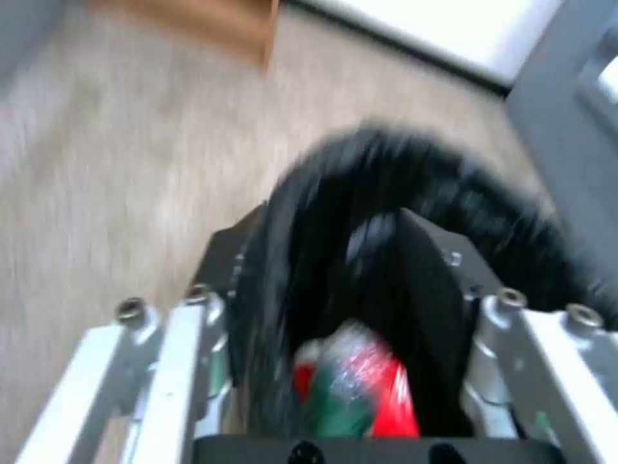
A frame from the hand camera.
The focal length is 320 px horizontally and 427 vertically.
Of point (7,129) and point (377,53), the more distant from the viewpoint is point (377,53).
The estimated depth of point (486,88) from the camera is one hundred ten centimetres.
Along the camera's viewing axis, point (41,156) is forty-five centimetres out.
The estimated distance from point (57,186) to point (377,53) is eighty-nine centimetres.
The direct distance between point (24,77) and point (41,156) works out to fifteen centimetres.
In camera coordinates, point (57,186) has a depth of forty-three centimetres.
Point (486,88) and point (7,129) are one hundred twenty-eight centimetres apart.
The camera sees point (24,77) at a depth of fifty-one centimetres.
